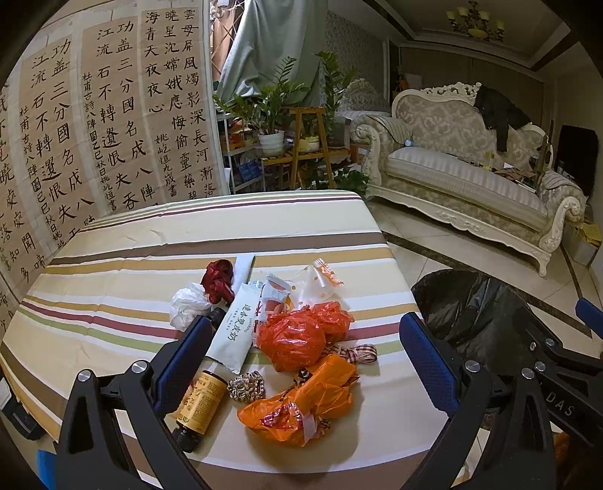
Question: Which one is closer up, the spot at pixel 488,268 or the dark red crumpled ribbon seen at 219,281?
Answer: the dark red crumpled ribbon seen at 219,281

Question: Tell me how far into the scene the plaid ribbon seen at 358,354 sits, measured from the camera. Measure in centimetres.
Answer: 17.1 centimetres

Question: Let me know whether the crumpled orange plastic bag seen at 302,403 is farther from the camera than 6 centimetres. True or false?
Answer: true

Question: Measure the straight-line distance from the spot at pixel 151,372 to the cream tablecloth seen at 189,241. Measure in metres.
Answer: 0.309 metres

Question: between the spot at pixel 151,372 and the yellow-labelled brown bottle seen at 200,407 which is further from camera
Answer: the yellow-labelled brown bottle seen at 200,407

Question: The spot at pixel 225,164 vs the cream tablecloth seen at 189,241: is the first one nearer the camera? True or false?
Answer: false

